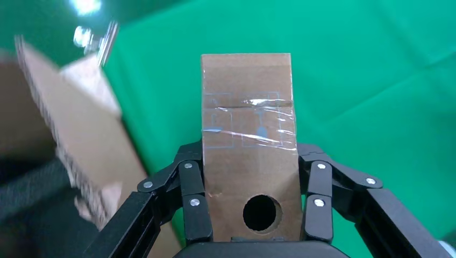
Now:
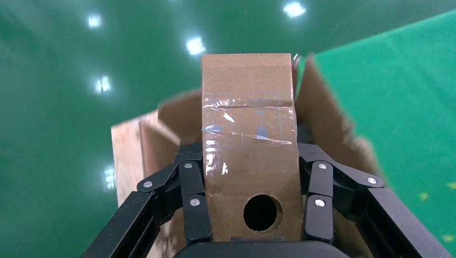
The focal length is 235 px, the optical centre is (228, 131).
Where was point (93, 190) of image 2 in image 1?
out of view
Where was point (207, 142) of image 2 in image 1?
moved
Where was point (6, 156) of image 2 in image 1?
out of view
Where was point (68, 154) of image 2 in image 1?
out of view
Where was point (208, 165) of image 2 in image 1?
moved
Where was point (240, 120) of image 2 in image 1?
moved
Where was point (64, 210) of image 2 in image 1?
out of view
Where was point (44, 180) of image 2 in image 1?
out of view
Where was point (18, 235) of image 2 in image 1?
out of view
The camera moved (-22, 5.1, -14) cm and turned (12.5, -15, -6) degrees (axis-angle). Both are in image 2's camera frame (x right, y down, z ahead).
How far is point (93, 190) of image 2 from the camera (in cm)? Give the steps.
In image 1: out of view, so can't triangulate
Depth ≈ 56.0 cm
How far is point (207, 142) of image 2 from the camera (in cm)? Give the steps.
In image 1: it moved, so can't triangulate
Depth ≈ 12.8 cm
